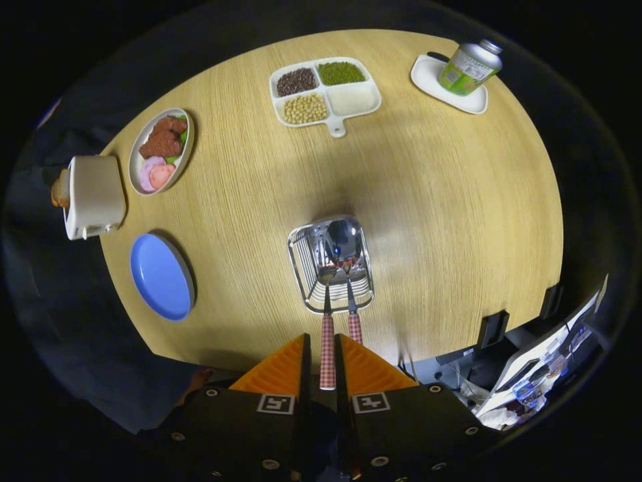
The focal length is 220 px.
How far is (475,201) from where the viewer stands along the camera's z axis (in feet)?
0.86

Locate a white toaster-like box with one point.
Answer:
[93, 195]

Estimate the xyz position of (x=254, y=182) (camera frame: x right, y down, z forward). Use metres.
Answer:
(-0.098, -0.100, 0.306)

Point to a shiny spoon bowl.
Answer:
[342,241]

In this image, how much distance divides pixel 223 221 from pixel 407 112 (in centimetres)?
34.3

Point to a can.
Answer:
[469,67]

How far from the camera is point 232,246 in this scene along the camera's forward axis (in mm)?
335

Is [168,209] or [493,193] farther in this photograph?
[168,209]

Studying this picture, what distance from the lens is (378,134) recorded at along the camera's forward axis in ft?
0.86

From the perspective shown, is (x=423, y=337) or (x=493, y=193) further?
(x=423, y=337)

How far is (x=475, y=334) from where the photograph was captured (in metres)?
0.30

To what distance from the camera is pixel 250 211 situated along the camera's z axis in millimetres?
318

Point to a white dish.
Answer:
(425, 74)

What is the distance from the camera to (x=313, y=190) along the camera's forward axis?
0.29 meters

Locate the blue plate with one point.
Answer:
(160, 275)

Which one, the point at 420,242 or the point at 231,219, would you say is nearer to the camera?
the point at 420,242

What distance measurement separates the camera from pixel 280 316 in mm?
346

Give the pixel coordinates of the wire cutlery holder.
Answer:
(301,268)

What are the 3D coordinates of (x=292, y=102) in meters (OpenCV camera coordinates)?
(-0.042, -0.235, 0.261)

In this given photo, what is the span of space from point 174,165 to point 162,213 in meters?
0.11

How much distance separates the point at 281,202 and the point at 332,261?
0.12 meters

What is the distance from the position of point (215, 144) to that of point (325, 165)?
7.61 inches

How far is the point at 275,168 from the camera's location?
0.970 ft
